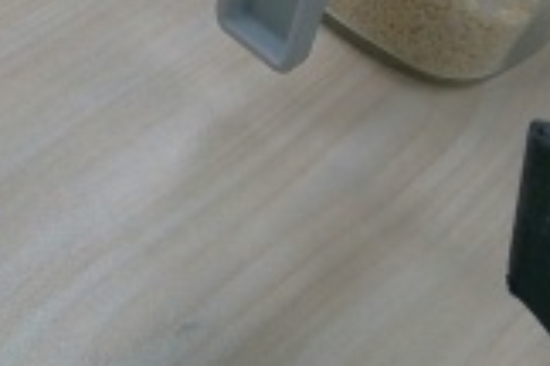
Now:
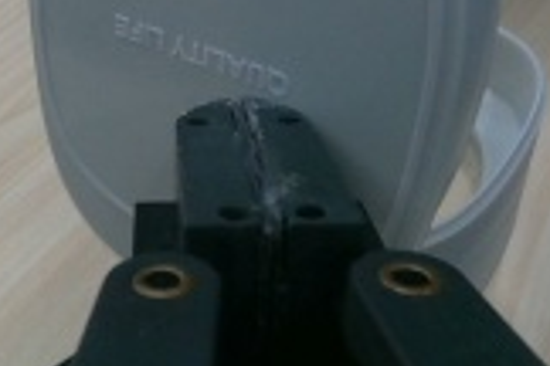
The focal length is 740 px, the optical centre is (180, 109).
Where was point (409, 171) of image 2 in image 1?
moved
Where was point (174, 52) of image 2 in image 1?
out of view
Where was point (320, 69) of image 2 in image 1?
moved
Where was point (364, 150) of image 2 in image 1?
moved
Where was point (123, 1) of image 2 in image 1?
out of view
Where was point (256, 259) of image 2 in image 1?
on the gripper
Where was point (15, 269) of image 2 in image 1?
out of view
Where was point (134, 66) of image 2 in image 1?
out of view
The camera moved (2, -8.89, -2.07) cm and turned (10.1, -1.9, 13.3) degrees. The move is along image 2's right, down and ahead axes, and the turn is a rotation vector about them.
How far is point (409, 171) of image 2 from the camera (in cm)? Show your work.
Match in image 1: it moved, so can't triangulate
Estimated depth ~ 9.5 cm
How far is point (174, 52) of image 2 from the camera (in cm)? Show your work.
Match in image 1: out of view, so can't triangulate
Estimated depth ~ 12.4 cm
